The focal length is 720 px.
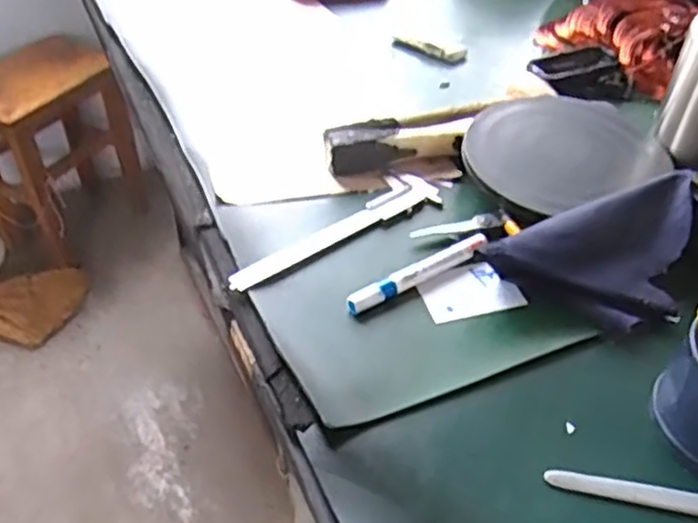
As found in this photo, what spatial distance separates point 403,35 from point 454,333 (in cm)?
58.4

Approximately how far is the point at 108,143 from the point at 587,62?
120.7 centimetres

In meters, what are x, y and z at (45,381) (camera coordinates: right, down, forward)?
(-0.623, 0.247, 1.471)

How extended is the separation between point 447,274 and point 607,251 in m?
0.13

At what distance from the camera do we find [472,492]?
0.46 metres

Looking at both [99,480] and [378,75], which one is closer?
[378,75]

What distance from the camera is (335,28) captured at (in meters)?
1.02

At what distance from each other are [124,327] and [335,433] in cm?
120.7

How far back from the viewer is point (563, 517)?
17.88 inches

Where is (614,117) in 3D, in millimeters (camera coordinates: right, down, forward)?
(294, -159, 804)

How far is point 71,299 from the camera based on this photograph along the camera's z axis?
163.7 centimetres

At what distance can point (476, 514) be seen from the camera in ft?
1.47

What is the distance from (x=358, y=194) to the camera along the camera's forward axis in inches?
27.95

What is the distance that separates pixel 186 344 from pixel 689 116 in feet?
3.72

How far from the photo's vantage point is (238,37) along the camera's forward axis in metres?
0.98

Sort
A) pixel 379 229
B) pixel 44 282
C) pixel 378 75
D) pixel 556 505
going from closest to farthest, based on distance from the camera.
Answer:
pixel 556 505 → pixel 379 229 → pixel 378 75 → pixel 44 282

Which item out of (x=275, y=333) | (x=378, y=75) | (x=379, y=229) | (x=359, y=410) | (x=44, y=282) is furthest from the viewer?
(x=44, y=282)

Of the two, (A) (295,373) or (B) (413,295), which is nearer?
(A) (295,373)

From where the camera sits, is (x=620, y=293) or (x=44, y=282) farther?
(x=44, y=282)

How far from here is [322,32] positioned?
1013 millimetres

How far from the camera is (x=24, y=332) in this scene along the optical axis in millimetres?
1561

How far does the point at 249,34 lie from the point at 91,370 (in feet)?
2.76

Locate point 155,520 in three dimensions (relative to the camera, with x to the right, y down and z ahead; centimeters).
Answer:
(-34.0, 45.4, 124.9)
